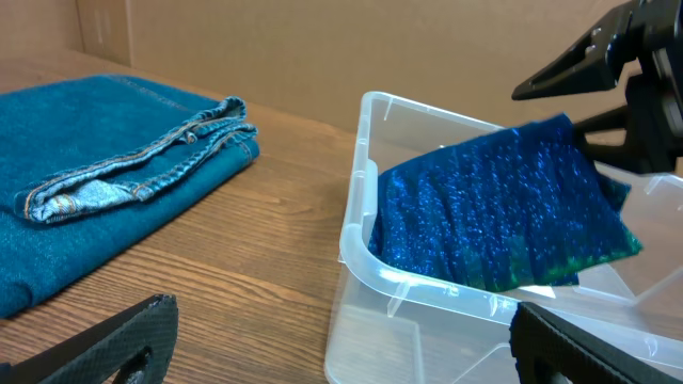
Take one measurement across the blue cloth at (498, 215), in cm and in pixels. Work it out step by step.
Real span ~ 12.1 cm
Endpoints: (478, 138), (516, 286)
Span in the image = sqrt((516 - 478)**2 + (286 - 138)**2) = 153 px
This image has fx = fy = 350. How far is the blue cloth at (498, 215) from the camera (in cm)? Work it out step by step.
Depth = focal length * real span / span in the image = 350 * 12.1 / 153 = 27.7 cm
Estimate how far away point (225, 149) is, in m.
0.397
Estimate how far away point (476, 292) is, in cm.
15.6
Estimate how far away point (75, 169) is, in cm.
26.8
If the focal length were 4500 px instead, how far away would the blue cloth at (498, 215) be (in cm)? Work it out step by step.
Depth = focal length * real span / span in the image = 4500 * 12.1 / 153 = 355.9 cm
